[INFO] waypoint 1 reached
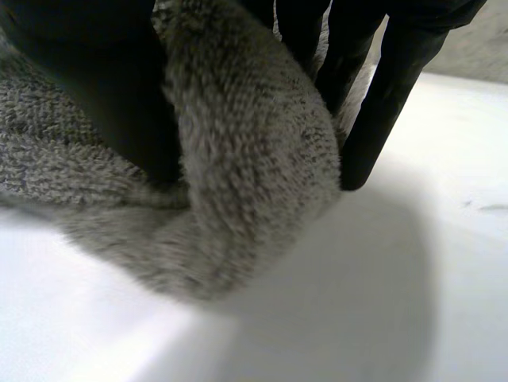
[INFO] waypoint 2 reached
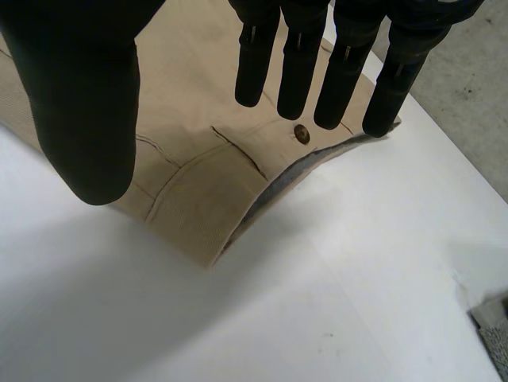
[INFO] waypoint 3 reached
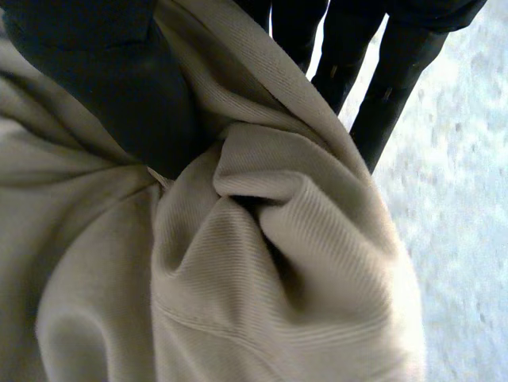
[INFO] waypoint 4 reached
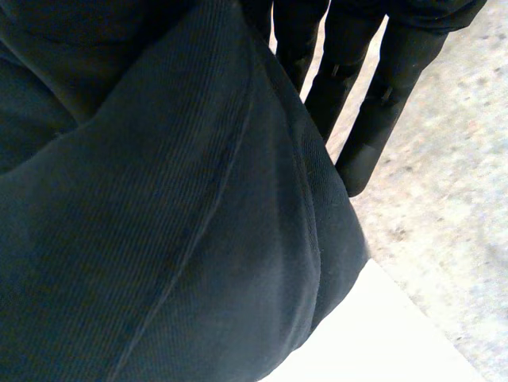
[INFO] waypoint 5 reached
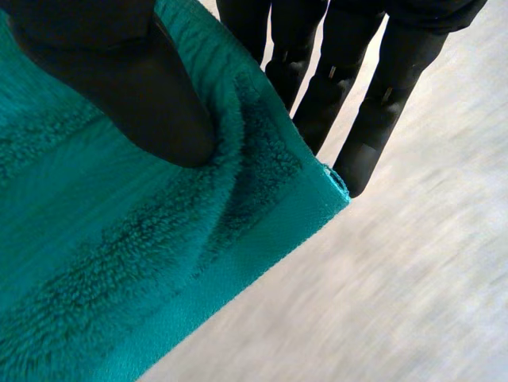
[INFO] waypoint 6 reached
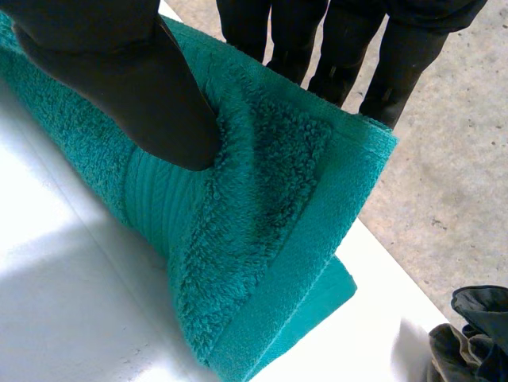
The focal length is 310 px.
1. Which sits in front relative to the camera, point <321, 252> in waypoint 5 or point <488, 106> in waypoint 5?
Point <321, 252> in waypoint 5
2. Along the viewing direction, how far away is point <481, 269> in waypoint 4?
522 mm
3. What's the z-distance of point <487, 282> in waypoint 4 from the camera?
517 mm
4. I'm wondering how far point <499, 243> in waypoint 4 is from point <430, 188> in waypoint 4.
135 mm
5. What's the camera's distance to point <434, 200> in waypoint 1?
324 mm
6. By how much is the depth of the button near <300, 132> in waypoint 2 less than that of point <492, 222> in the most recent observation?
272 mm
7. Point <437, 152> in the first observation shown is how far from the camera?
384 mm
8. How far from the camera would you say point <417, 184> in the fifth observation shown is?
642 mm
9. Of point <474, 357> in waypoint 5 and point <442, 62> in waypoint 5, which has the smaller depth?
Point <474, 357> in waypoint 5
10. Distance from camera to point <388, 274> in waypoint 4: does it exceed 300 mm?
Yep
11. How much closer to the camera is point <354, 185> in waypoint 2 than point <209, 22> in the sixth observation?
423 mm
